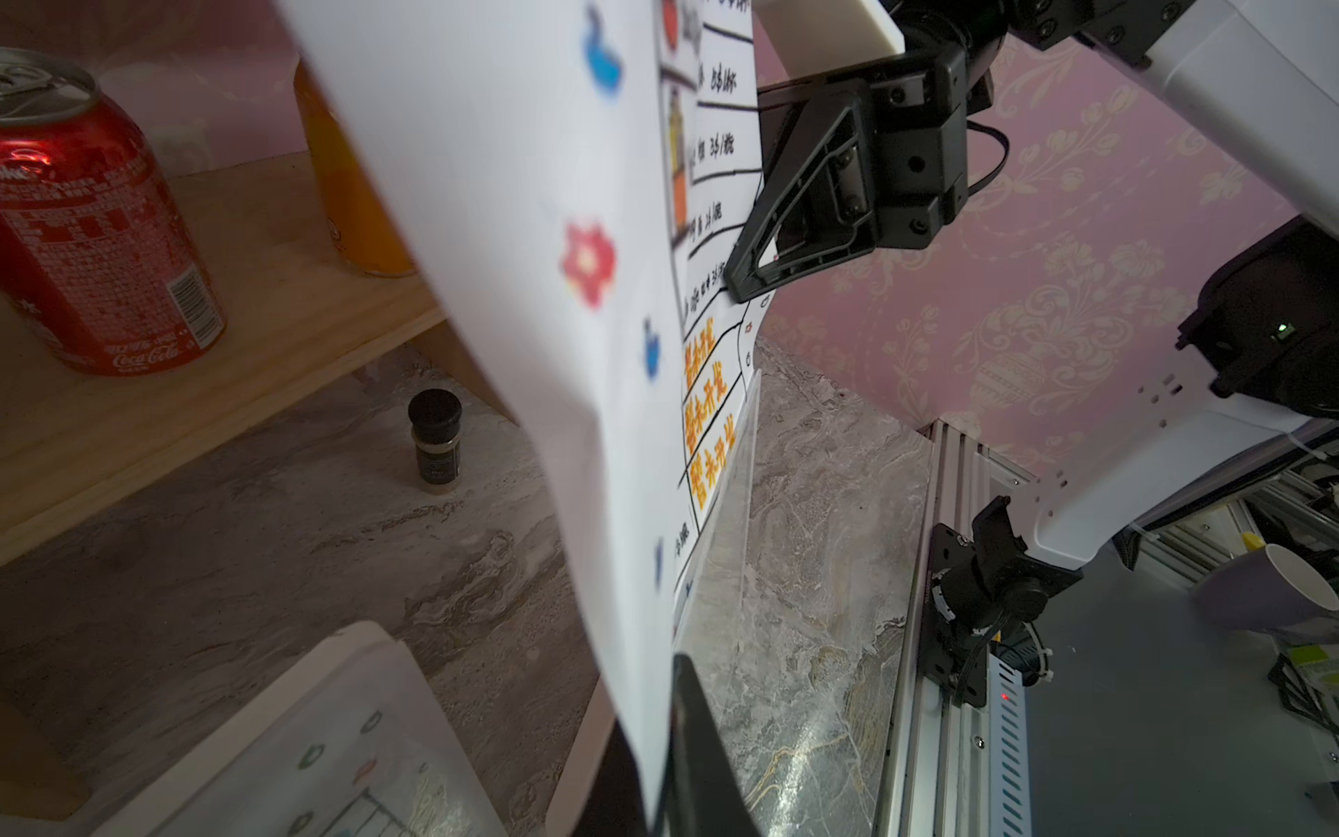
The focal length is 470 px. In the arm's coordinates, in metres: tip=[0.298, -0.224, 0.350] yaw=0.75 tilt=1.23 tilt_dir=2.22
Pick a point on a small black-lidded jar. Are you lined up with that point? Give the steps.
Small black-lidded jar: at (434, 442)
Where the gripper would land if lowered straight down: (665, 676)
Error right in the picture ≈ -0.135 m
Error up in the picture ≈ 0.232 m
Picture right, in the arm's axes = (cos(yaw), sin(yaw)) = (cos(0.75), sin(0.75)) = (0.732, 0.682)
Picture up, in the arm's axes = (-sin(yaw), cos(yaw)) = (-0.682, 0.732)
Move = error right × picture right + error up × picture up = -0.135 × (0.732, 0.682) + 0.232 × (-0.682, 0.732) = (-0.257, 0.078) m
Goal = tip + move = (0.298, -0.224) + (-0.257, 0.078) = (0.041, -0.146) m
Length of the move = √((-0.257)² + 0.078²) = 0.269 m
Lined up (within 0.02 m)? 0.269 ≥ 0.02, so no
